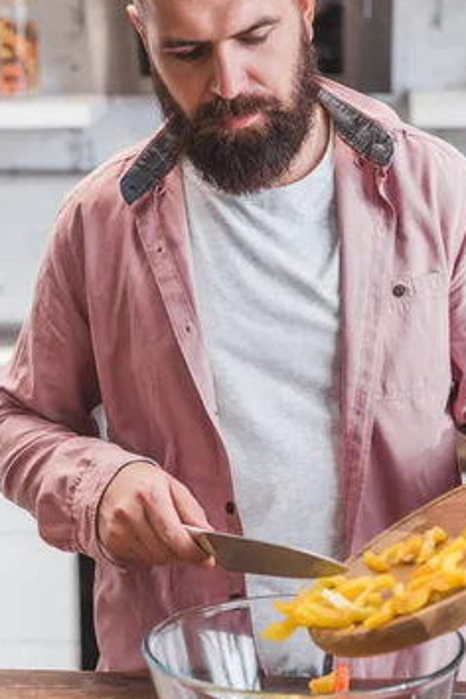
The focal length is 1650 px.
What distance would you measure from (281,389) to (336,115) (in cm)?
34

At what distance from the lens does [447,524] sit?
1656mm

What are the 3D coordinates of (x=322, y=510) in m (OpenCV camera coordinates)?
(0.11, 0.19, 1.96)

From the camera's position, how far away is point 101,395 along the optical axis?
81.7 inches

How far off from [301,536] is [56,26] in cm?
207

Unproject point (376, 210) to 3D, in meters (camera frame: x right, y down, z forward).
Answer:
(0.17, -0.17, 1.97)

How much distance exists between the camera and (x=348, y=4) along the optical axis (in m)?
3.49

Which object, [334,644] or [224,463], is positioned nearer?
[334,644]

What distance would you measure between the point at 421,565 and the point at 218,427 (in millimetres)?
436

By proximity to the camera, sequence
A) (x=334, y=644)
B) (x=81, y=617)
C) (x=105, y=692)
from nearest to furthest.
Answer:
(x=334, y=644), (x=105, y=692), (x=81, y=617)

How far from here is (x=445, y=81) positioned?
12.1 ft

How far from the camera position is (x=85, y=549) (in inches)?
71.1

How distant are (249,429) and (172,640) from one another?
365 millimetres

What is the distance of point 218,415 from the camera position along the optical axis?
1.97 metres

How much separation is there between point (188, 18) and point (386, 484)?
23.7 inches

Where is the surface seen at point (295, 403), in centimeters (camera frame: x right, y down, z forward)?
(7, 6, 196)

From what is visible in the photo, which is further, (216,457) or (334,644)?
(216,457)

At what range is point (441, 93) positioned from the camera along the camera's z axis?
365 centimetres

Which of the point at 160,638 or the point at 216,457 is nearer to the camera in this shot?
the point at 160,638

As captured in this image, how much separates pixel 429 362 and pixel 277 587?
13.9 inches

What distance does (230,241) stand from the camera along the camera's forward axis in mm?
1990

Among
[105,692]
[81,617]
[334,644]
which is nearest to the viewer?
[334,644]

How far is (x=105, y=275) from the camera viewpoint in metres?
2.01
